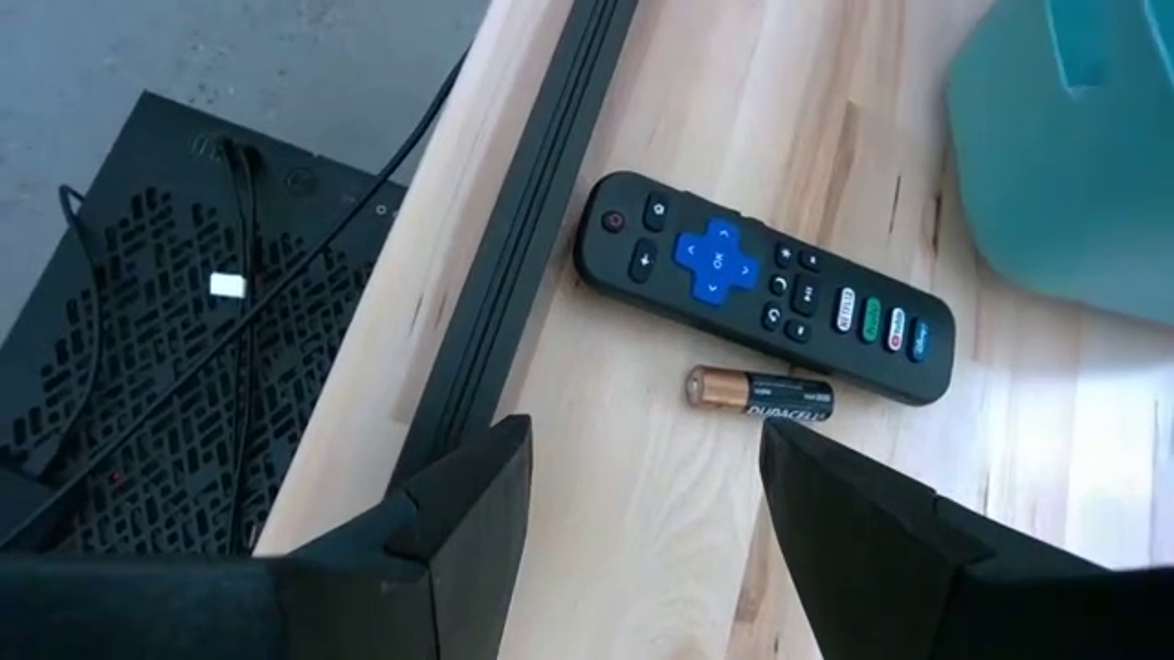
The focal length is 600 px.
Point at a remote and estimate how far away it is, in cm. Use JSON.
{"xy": [765, 288], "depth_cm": 18.9}
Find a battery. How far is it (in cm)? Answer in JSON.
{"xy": [762, 393], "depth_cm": 18.9}
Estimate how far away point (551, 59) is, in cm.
18.2
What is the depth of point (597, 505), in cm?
17.9
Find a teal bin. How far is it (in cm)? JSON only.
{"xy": [1083, 167], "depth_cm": 17.7}
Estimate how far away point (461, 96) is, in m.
0.190
